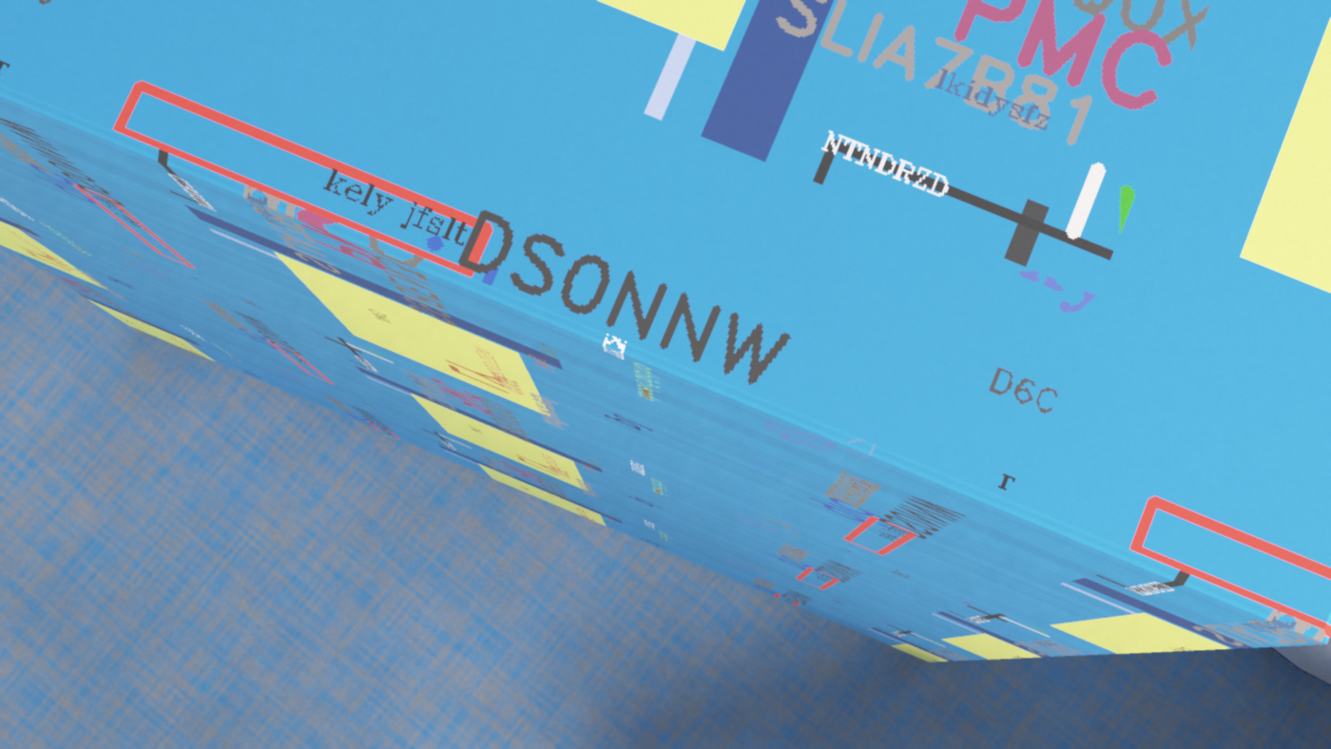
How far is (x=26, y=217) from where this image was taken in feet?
0.730

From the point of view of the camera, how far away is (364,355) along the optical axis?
0.215 m

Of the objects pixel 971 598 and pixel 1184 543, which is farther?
pixel 971 598

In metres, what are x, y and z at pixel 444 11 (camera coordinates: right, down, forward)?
(-0.017, -0.028, 0.137)

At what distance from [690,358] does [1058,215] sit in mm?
29

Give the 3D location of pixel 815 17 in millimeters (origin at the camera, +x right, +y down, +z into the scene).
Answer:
(11, -27, 137)

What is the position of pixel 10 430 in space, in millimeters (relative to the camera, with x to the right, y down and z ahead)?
(-126, 11, 347)

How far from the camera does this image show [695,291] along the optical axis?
0.134 meters

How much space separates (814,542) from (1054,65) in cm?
8.6

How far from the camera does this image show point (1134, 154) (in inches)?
5.32

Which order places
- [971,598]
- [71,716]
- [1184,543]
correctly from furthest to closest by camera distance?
[71,716]
[971,598]
[1184,543]

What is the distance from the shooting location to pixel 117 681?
0.340 meters

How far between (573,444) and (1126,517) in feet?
0.313

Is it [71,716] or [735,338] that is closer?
[735,338]

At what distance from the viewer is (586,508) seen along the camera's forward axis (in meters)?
0.318

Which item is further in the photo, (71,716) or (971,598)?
(71,716)

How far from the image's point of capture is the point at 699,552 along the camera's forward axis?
1.009 ft

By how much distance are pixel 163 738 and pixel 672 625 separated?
0.097 metres

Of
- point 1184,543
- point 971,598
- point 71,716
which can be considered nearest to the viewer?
point 1184,543

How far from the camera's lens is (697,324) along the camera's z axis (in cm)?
13.3

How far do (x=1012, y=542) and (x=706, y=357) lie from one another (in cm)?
3.1

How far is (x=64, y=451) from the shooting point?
0.347 meters

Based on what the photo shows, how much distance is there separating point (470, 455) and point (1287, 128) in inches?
7.62
